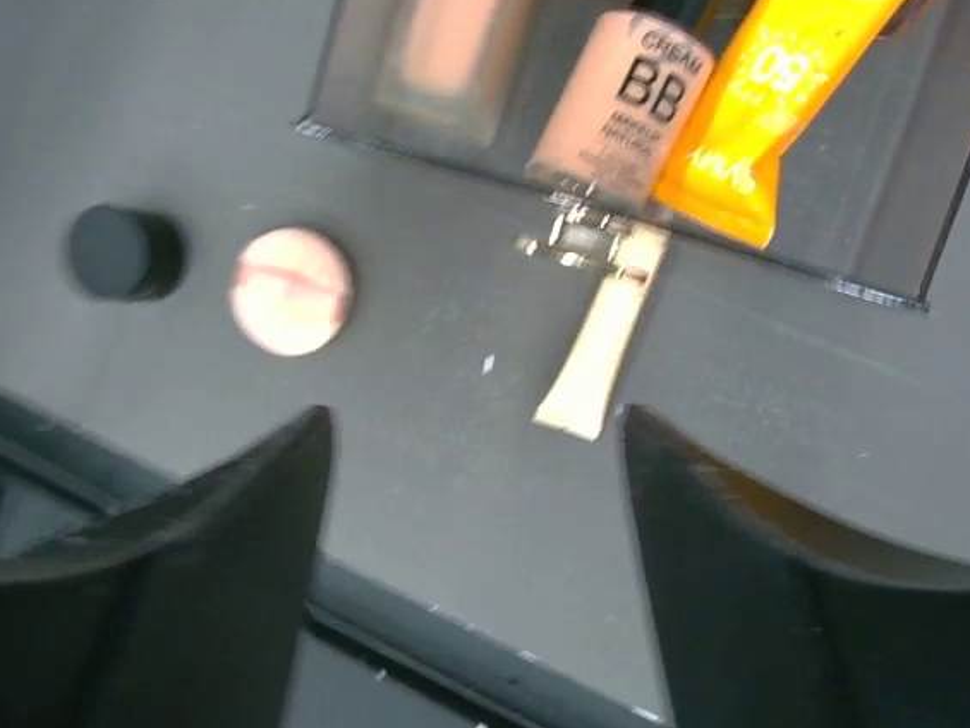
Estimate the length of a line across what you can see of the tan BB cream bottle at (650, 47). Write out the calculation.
True size ≈ 3.5 cm
Endpoints: (598, 21), (708, 77)
Size in the image = √((708 − 598)² + (77 − 21)²) = 123 px
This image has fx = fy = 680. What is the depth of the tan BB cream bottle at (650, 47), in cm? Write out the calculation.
Depth = focal length × true size ÷ size in the image = 680 × 3.5 ÷ 123 = 19.3 cm
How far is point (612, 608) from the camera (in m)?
0.30
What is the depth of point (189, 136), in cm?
33.7
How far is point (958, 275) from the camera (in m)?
0.27
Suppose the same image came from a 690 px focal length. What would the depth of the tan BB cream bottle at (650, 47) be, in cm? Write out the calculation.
Depth = focal length × true size ÷ size in the image = 690 × 3.5 ÷ 123 = 19.6 cm
